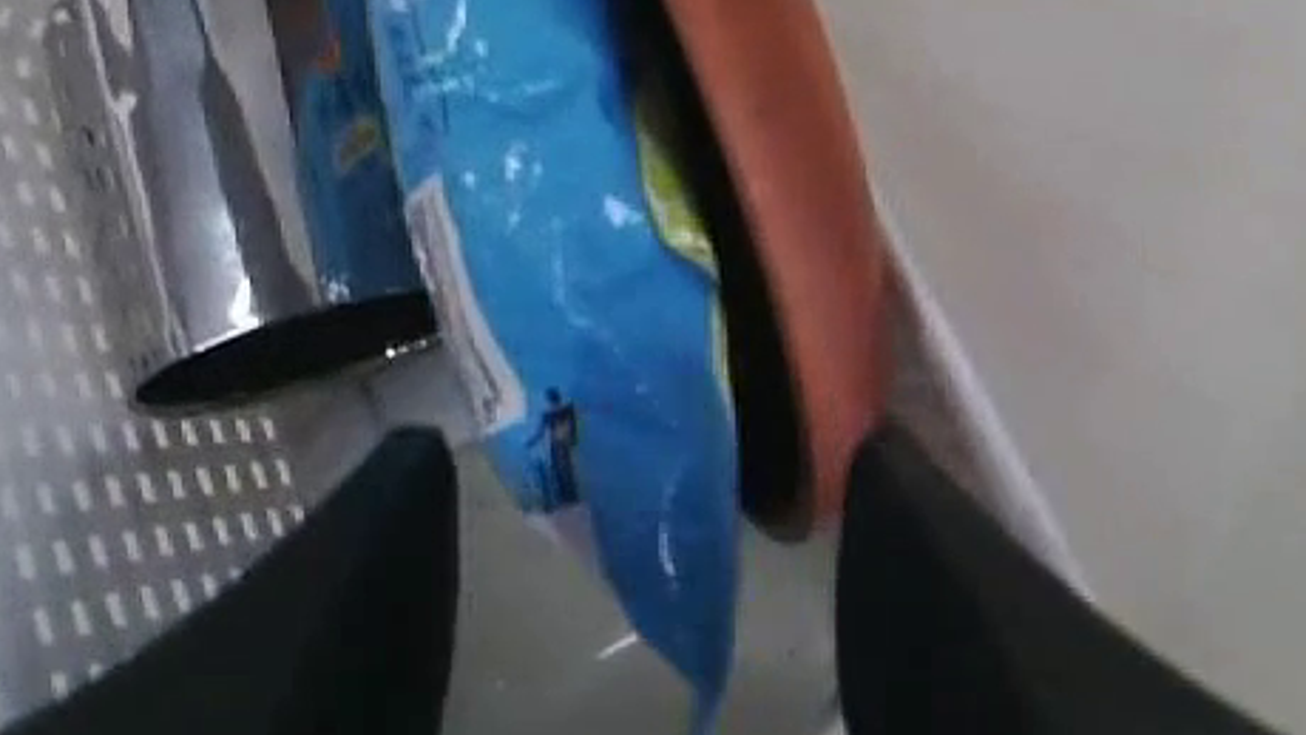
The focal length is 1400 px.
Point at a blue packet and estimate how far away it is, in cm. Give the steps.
Position in the image: (566, 259)
Edges: (407, 189), (665, 135)
Span in pixels = √((665 − 407)² + (189 − 135)²) = 264 px
True span ≈ 2.7 cm
Distance = focal length × true span / span in pixels = 1400 × 2.7 / 264 = 14.3 cm
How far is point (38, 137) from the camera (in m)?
0.266
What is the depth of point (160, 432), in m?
0.261
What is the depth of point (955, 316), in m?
0.248
